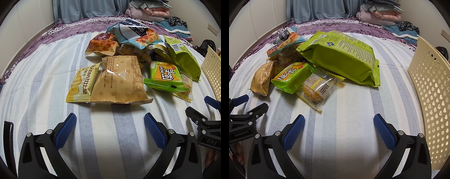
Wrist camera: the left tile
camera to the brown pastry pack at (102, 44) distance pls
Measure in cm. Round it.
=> Somewhere near 14 cm.
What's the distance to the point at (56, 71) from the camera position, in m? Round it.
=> Roughly 0.16 m from the viewpoint.
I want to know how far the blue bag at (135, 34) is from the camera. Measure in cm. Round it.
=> That's 13 cm.
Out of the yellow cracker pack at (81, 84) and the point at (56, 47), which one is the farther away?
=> The point at (56, 47) is more distant.
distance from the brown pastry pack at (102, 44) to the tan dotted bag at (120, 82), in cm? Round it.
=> They're about 9 cm apart.
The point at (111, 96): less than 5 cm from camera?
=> No.
